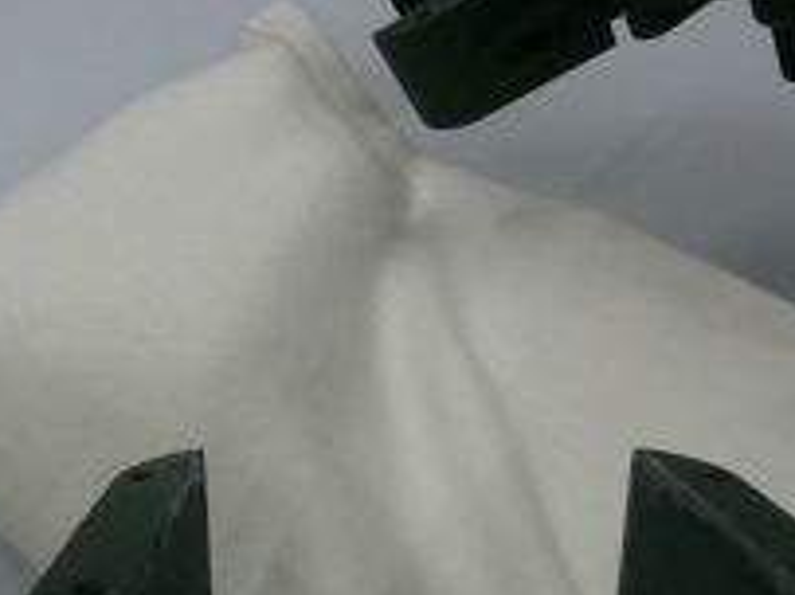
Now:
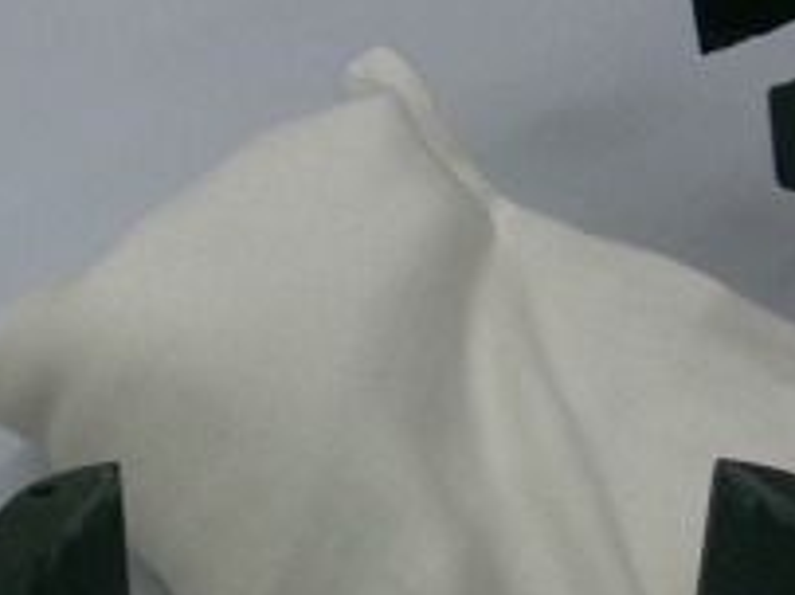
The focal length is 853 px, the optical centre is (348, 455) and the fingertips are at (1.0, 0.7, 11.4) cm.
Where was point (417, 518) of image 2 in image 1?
[309, 500]
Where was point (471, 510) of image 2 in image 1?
[377, 488]
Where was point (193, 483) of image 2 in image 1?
[63, 475]
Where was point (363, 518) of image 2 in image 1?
[245, 504]
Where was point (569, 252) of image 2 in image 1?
[486, 206]
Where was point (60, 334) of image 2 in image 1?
out of view
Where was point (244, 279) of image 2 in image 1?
[116, 251]
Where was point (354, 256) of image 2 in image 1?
[238, 220]
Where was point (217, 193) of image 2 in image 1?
[90, 160]
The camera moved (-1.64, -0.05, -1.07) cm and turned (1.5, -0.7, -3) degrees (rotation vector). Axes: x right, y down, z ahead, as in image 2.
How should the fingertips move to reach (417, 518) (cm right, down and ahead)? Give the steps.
Match in image 1: (309, 500)
Lens distortion: small
With the camera's turn undone = (309, 500) rotated by (-1.5, 0.7, 3) degrees = (316, 521)
Parallax in x = 316 - 417 = -101 px
Pixels from centre = 316 - 348 = -32 px
Depth = (focal length * move right - pixels from centre * move ahead) / parallax = (853 * (-1.64) - (-32) * (-1.07)) / (-101) = (-1398.92 - 34.24) / (-101) = -1433.16 / (-101) = 14.2 cm
Right of the camera = (x - centre x) * depth / focal length = (417 - 348) * 14.2 / 853 = 1.1 cm
Down from the camera = (y - centre y) * depth / focal length = (518 - 455) * 14.2 / 853 = 1.0 cm
From the fingertips = (right, down, depth) - fingertips = (1.1, 1.0, 14.2) - (1.0, 0.7, 11.4) = (0.1, 0.3, 2.8) cm
Is that point where the fingertips would close? no
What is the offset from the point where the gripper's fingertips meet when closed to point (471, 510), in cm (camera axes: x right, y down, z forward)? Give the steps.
Match in image 1: (377, 488)
Lens distortion: small
With the camera's turn undone = (377, 488) rotated by (-1.5, 0.7, 3) degrees = (385, 512)
Parallax in x = 385 - 471 = -86 px
Pixels from centre = 385 - 348 = 37 px
Depth = (focal length * move right - pixels from centre * move ahead) / parallax = (853 * (-1.64) - 37 * (-1.07)) / (-86) = (-1398.92 - (-39.59)) / (-86) = -1359.33 / (-86) = 15.8 cm
Right of the camera = (x - centre x) * depth / focal length = (471 - 348) * 15.8 / 853 = 2.3 cm
Down from the camera = (y - centre y) * depth / focal length = (510 - 455) * 15.8 / 853 = 1.0 cm
From the fingertips = (right, down, depth) - fingertips = (2.3, 1.0, 15.8) - (1.0, 0.7, 11.4) = (1.3, 0.3, 4.4) cm
Is that point where the fingertips would close? no
